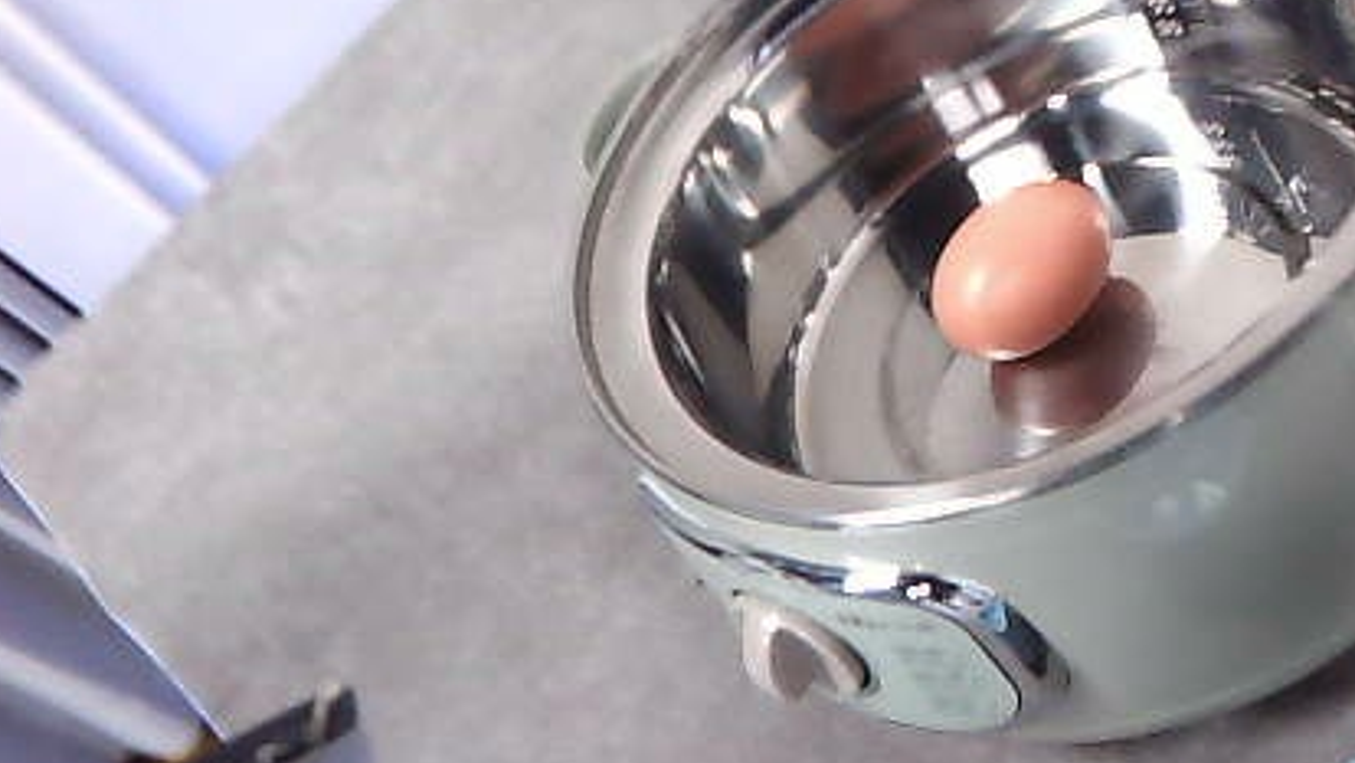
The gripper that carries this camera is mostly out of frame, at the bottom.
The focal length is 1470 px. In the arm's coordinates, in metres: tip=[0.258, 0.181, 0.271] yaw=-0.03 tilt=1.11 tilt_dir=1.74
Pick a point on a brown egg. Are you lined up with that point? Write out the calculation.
Brown egg: at (1026, 266)
Spot straight below the gripper: below the picture
Offset right in the picture ≈ -0.024 m
Offset up in the picture ≈ 0.231 m
Picture right, in the arm's axes = (cos(yaw), sin(yaw)) = (cos(-0.03), sin(-0.03)) = (1.000, -0.030)
Picture up, in the arm's axes = (-sin(yaw), cos(yaw)) = (0.030, 1.000)
Move = offset right * picture right + offset up * picture up = -0.024 * (1.000, -0.030) + 0.231 * (0.030, 1.000) = (-0.017, 0.232) m
New position = tip + move = (0.258, 0.181) + (-0.017, 0.232) = (0.241, 0.413) m
Length of the move = sqrt((-0.017)^2 + 0.232^2) = 0.233 m
Lined up (within 0.02 m)? 0.233 >= 0.02, so no
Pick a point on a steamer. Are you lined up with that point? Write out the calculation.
Steamer: at (1127, 551)
Spot straight below the gripper: below the picture
Offset right in the picture ≈ -0.002 m
Offset up in the picture ≈ 0.116 m
Picture right, in the arm's axes = (cos(yaw), sin(yaw)) = (cos(-0.03), sin(-0.03)) = (1.000, -0.030)
Picture up, in the arm's axes = (-sin(yaw), cos(yaw)) = (0.030, 1.000)
Move = offset right * picture right + offset up * picture up = -0.002 * (1.000, -0.030) + 0.116 * (0.030, 1.000) = (0.001, 0.116) m
New position = tip + move = (0.258, 0.181) + (0.001, 0.116) = (0.259, 0.297) m
Length of the move = sqrt(0.001^2 + 0.116^2) = 0.116 m
Lined up (within 0.02 m)? 0.116 >= 0.02, so no
